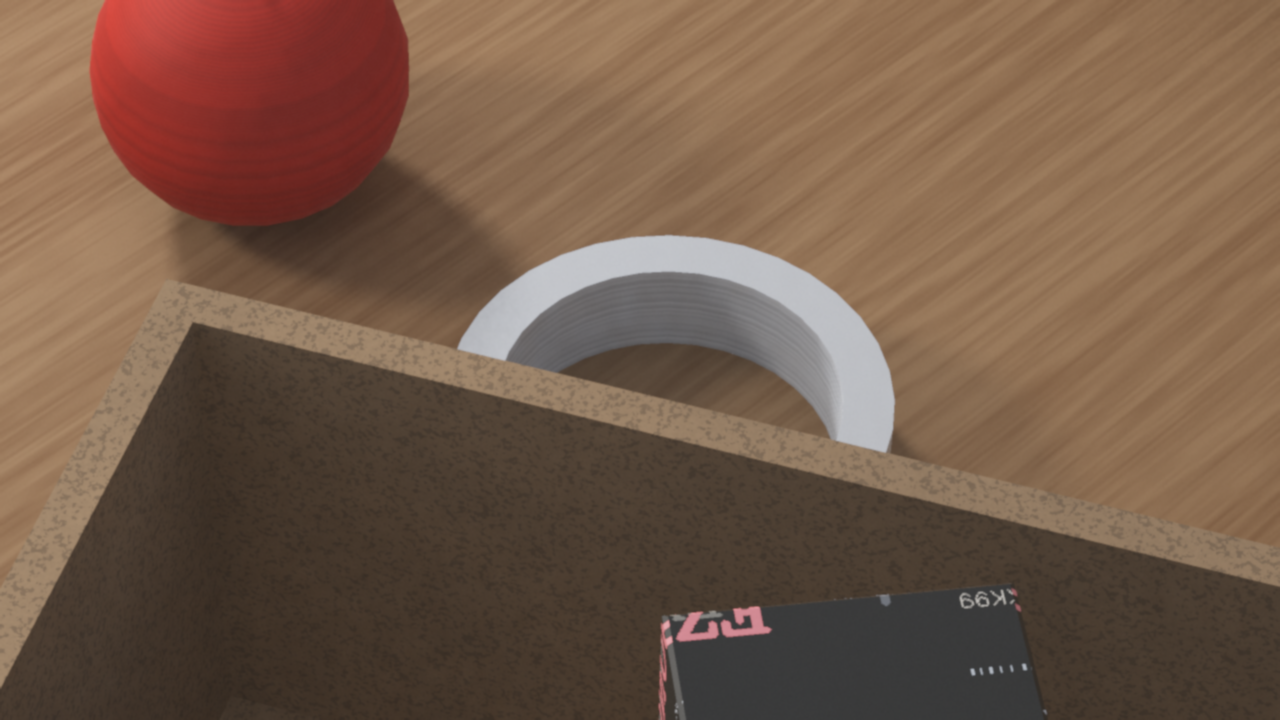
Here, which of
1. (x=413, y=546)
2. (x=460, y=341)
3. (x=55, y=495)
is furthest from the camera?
(x=460, y=341)

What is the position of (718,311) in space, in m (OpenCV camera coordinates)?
(0.018, -0.011, 0.896)

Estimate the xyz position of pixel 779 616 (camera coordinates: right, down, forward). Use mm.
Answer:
(21, 39, 598)

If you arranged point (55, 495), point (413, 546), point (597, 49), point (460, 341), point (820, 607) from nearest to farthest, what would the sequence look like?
point (820, 607) < point (55, 495) < point (413, 546) < point (460, 341) < point (597, 49)

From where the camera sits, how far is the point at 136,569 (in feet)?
2.456

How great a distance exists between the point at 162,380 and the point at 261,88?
15.8cm

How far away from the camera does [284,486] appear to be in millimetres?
775

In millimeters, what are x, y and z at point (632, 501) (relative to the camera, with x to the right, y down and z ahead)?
(-1, 27, 746)

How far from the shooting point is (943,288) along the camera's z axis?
0.920 meters

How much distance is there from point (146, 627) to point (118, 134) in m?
0.172

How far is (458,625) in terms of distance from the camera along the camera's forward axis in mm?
791

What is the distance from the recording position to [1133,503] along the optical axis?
87.7cm

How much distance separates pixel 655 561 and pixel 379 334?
6.9 centimetres

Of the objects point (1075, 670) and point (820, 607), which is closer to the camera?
point (820, 607)

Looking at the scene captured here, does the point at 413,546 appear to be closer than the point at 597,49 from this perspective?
Yes

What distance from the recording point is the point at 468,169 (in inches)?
37.15

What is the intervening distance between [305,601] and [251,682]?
3.5cm

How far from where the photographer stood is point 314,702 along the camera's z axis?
826 millimetres

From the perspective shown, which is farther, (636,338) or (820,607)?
(636,338)

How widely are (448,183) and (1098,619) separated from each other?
0.865ft

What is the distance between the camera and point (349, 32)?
891mm

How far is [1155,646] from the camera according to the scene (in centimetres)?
73.0
